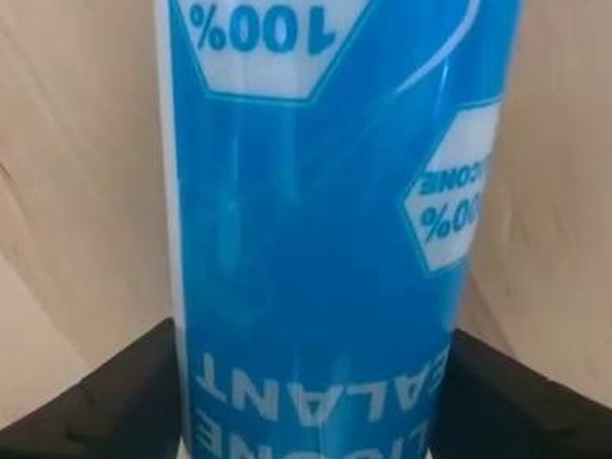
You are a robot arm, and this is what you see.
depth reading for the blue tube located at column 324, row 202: 64 mm.
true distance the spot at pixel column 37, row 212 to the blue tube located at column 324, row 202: 74 mm.
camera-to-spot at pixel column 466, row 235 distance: 75 mm.
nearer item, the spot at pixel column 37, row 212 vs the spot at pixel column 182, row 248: The spot at pixel column 182, row 248.
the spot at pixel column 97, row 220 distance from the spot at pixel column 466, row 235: 75 mm.
